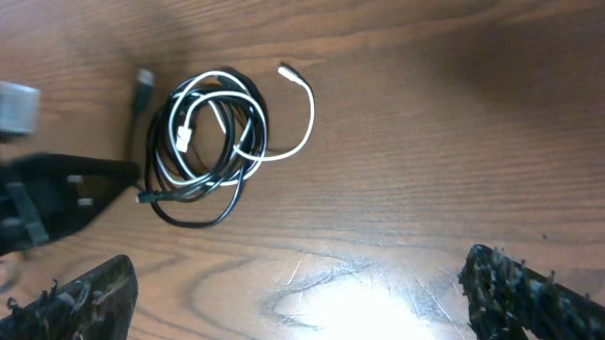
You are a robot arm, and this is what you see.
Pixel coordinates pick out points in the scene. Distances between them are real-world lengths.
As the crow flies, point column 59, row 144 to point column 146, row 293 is 0.242 meters.
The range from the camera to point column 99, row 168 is 0.281 meters.
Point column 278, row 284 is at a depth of 0.314 meters.
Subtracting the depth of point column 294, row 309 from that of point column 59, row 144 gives 0.134 meters.
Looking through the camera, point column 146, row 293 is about 0.371 meters away.
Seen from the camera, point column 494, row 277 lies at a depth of 0.086 meters.
